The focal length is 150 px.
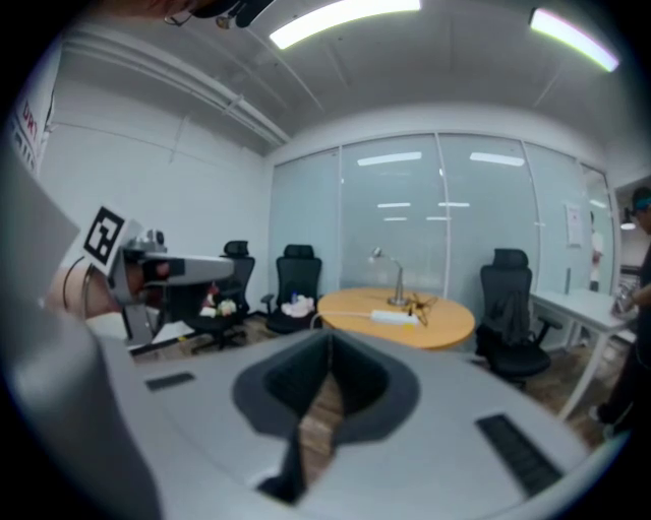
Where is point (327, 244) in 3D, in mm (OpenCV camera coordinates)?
(-23, -135, 1743)

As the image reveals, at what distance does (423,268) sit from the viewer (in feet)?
4.26

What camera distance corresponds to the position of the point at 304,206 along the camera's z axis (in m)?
1.86

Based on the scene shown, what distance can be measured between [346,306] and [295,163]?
199.0 centimetres

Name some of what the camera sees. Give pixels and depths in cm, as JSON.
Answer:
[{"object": "power strip", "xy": [392, 316], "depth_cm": 69.3}]

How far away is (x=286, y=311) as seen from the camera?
1.49 m

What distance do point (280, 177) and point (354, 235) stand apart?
1.44 metres

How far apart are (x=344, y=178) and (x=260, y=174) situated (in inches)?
54.77

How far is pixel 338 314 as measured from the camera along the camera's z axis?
2.590 feet

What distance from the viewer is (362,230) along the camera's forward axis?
5.091ft

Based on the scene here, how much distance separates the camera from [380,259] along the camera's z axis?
4.846 feet

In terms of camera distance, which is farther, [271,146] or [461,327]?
[271,146]

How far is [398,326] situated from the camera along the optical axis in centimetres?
64.0

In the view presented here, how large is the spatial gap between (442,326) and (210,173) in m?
2.56

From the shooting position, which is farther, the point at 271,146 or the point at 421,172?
the point at 271,146

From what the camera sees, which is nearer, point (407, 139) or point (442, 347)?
point (442, 347)

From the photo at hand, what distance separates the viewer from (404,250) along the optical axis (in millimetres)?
1378

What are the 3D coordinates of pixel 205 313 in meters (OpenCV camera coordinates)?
(-1.155, 0.540, 1.159)
